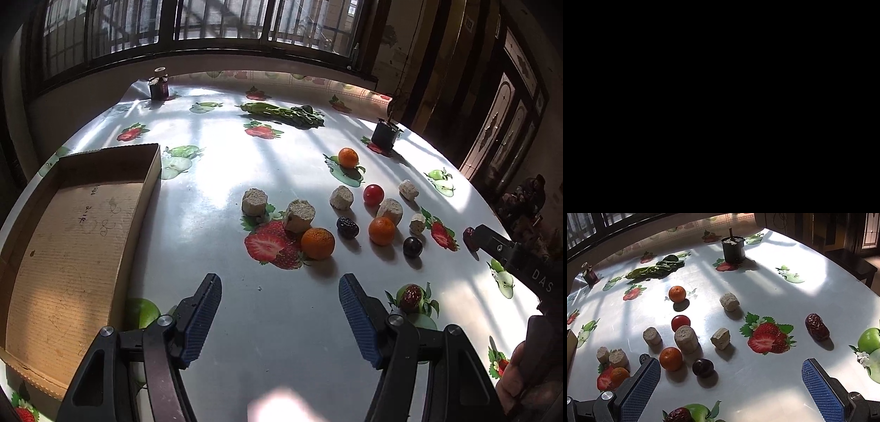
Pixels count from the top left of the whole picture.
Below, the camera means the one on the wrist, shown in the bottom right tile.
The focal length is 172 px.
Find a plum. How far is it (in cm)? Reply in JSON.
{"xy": [703, 367], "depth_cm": 19.7}
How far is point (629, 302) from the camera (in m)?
0.373
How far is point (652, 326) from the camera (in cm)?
29.3
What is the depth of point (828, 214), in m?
1.023
